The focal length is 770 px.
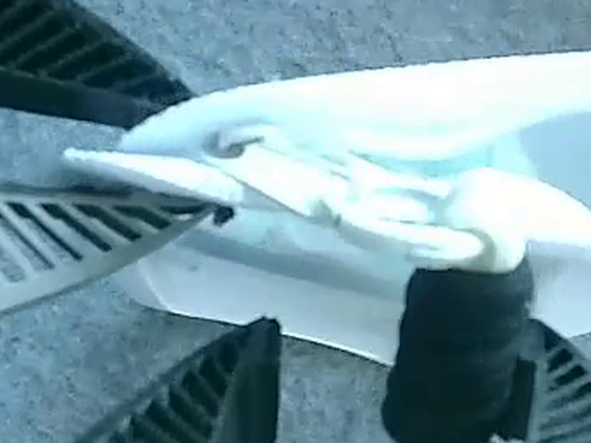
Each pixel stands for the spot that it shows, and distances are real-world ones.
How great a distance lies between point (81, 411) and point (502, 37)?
24.4 centimetres

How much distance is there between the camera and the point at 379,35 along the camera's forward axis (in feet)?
1.144

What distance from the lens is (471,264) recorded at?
10.7 centimetres

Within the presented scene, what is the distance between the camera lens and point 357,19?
1.146 ft

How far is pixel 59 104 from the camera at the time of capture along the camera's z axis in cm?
12.9

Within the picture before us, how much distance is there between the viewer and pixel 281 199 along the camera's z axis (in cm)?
12.1

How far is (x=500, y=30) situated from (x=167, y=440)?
1.018ft

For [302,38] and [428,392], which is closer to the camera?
[428,392]

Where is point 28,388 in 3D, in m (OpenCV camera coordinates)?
(-0.097, 0.061, 0.293)

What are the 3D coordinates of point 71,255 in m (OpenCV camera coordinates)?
(-0.035, 0.005, 0.126)

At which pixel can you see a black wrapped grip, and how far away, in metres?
(455, 359), 0.109 metres

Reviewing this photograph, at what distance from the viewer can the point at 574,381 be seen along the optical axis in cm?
10.9

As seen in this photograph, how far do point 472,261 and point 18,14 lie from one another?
0.264 ft

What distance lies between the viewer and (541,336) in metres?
0.121

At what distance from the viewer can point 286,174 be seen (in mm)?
122

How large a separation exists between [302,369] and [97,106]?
7.86 inches

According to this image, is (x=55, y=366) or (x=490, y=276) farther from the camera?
(x=55, y=366)
